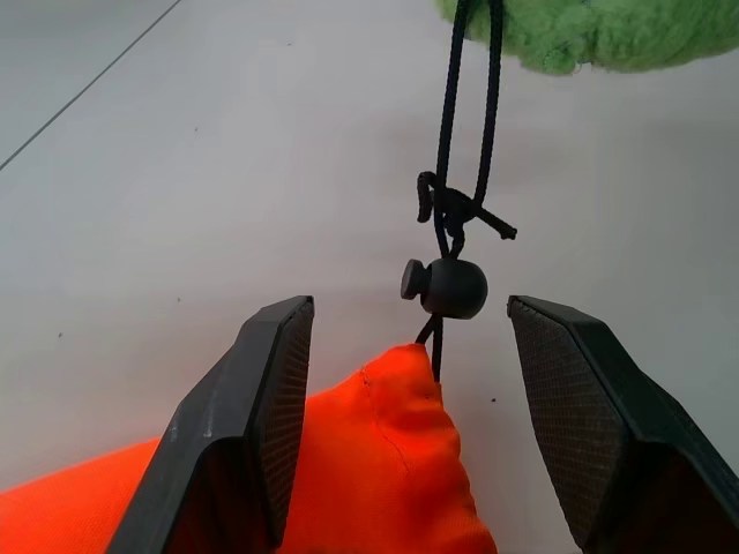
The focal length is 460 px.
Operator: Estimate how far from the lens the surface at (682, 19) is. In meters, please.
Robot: 0.095 m
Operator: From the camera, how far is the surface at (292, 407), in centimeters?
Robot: 8.1 cm
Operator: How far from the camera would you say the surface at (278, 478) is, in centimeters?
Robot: 6.9 cm
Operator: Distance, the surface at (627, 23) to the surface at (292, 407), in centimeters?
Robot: 10.5 cm
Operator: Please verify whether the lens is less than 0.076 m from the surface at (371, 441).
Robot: nope
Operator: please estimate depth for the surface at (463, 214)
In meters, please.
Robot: 0.107 m
